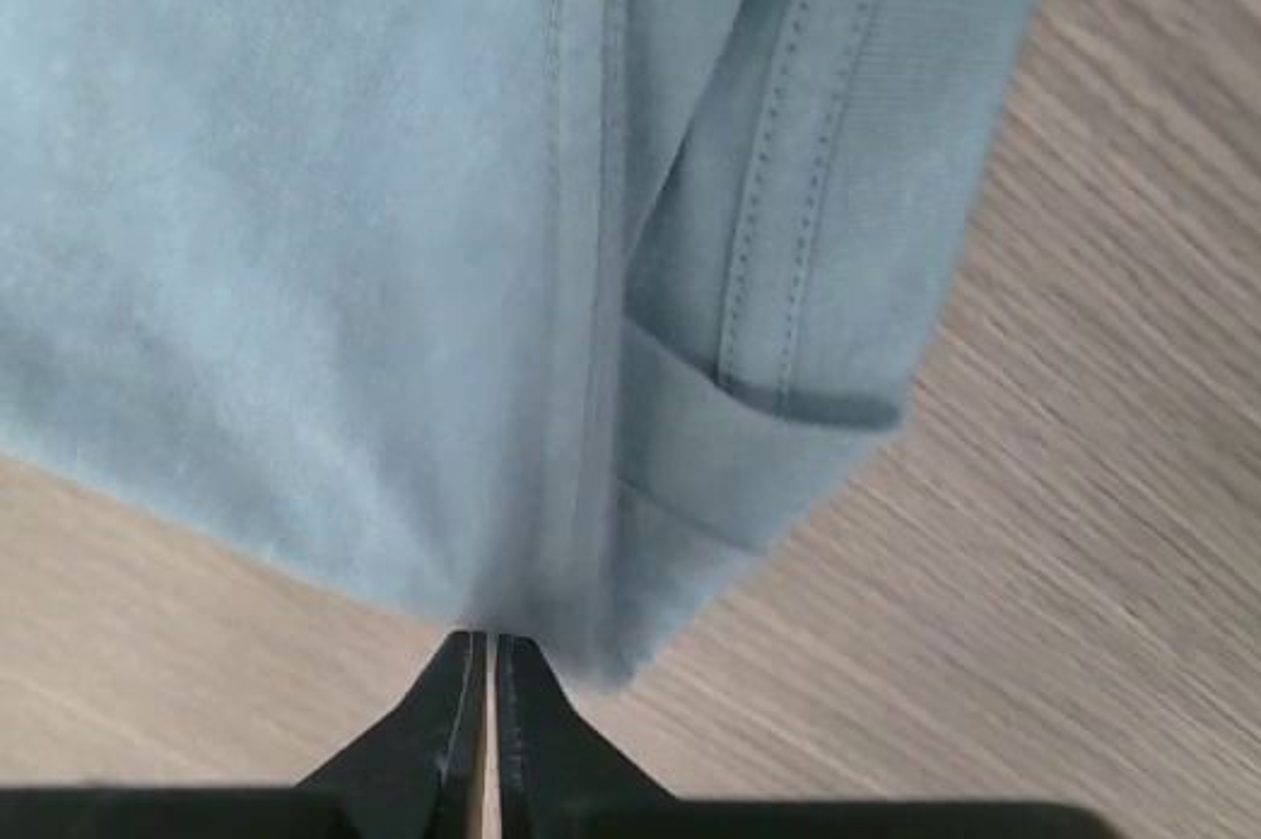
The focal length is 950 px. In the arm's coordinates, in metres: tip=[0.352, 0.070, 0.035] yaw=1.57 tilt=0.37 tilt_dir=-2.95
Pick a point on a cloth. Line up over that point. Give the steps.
Cloth: at (488, 290)
Going straight down, the gripper lands at: (492, 618)
Offset right in the image: about -0.001 m
Offset up in the image: about 0.054 m
Image right, in the arm's axes = (cos(yaw), sin(yaw)) = (cos(1.57), sin(1.57)) = (0.001, 1.000)
Image up, in the arm's axes = (-sin(yaw), cos(yaw)) = (-1.000, 0.001)
Move = offset right * image right + offset up * image up = -0.001 * (0.001, 1.000) + 0.054 * (-1.000, 0.001) = (-0.054, -0.001) m
New position = tip + move = (0.352, 0.070) + (-0.054, -0.001) = (0.298, 0.069) m
Length of the move = sqrt((-0.054)^2 + (-0.001)^2) = 0.054 m
Lined up before moving (within 0.02 m)? 0.054 >= 0.02, so no
